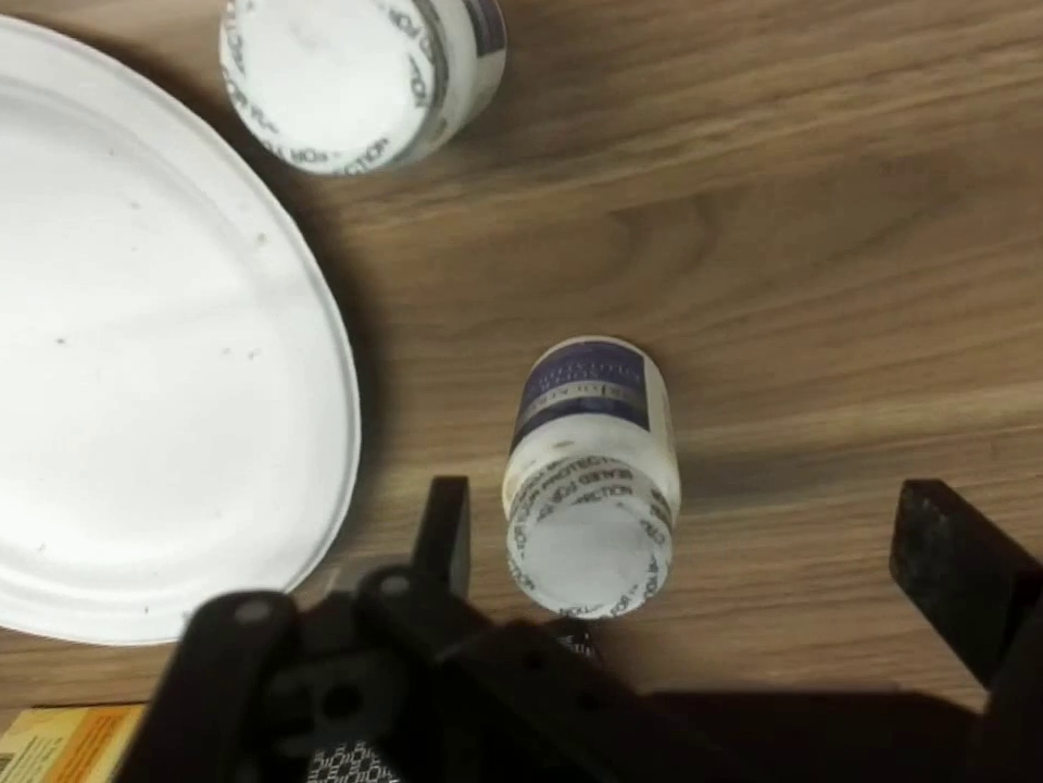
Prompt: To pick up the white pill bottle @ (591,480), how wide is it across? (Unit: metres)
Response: Approximately 0.043 m.

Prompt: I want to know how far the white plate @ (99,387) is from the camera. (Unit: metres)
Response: Approximately 0.277 m.

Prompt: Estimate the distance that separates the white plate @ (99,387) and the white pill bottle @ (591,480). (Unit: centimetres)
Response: Approximately 19.0 cm.

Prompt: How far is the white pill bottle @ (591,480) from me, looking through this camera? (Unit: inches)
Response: Approximately 7.2 in.

